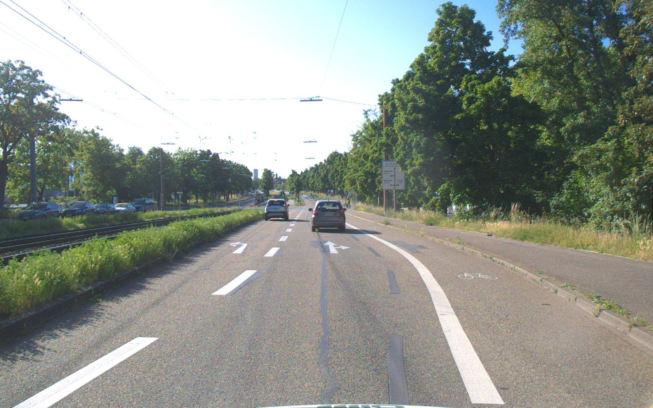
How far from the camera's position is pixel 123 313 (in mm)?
7532

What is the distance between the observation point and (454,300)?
28.3 ft

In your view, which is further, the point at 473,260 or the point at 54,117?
the point at 54,117

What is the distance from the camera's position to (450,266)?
12.9 meters

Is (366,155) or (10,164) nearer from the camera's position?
(10,164)

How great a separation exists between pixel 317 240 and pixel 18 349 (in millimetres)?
14642

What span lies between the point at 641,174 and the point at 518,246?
3748 millimetres

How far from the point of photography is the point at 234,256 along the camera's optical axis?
1489 cm

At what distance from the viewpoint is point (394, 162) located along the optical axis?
5011cm

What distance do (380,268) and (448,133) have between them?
63.1 ft

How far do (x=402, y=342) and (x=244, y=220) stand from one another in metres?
27.5

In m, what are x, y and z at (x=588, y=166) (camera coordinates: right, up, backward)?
(8.39, 1.07, -17.96)

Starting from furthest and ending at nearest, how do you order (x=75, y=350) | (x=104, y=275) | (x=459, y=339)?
1. (x=104, y=275)
2. (x=459, y=339)
3. (x=75, y=350)

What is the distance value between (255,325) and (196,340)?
905mm

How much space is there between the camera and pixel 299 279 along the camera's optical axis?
34.8 feet

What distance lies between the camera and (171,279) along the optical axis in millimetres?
10766

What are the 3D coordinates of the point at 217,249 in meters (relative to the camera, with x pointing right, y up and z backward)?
(-3.56, -1.43, -17.13)

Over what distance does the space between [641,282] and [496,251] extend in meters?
5.80

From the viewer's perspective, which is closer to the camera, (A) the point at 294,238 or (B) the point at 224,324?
(B) the point at 224,324

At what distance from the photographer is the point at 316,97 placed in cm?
3918

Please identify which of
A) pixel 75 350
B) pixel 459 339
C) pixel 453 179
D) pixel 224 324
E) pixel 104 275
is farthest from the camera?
pixel 453 179

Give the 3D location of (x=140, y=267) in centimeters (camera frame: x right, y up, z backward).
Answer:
(-397, -133, -1142)

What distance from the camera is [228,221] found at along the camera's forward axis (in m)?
26.5
